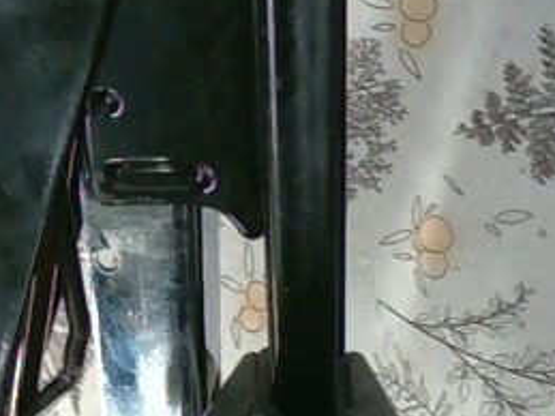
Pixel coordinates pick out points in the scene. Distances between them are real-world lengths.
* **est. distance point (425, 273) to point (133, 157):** 0.148 m
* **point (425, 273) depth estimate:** 0.244 m
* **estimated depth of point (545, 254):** 0.225 m
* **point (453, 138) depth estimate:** 0.237 m
